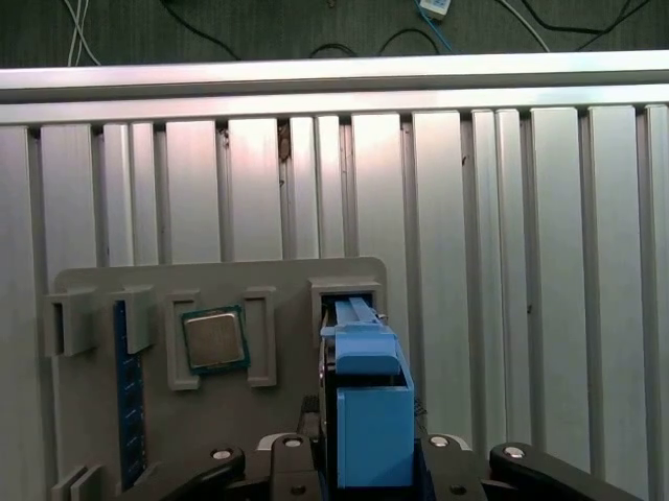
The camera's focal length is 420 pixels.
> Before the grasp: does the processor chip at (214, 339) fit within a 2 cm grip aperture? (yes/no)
No.
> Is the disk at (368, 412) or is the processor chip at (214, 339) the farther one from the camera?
The processor chip.
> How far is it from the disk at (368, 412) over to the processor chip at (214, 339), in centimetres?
15.9 cm.
